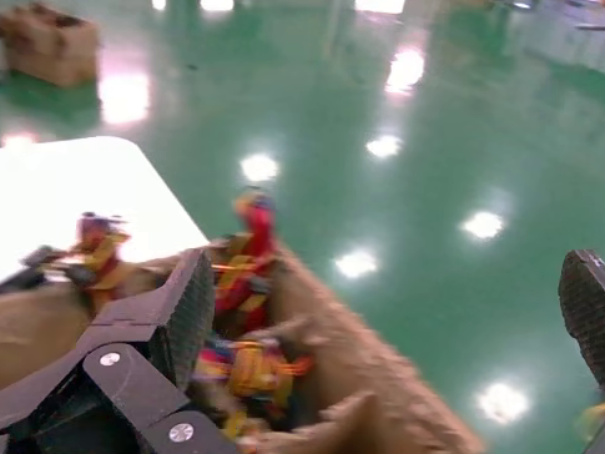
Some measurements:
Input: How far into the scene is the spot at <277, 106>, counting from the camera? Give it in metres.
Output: 2.831 m
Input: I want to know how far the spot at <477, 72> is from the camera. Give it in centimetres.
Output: 385.6 cm
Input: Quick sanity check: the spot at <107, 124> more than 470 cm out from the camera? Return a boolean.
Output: false
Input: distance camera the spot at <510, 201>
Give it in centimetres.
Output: 244.2 cm
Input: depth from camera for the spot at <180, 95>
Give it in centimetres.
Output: 275.0 cm
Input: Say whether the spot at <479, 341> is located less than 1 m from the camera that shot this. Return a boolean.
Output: false
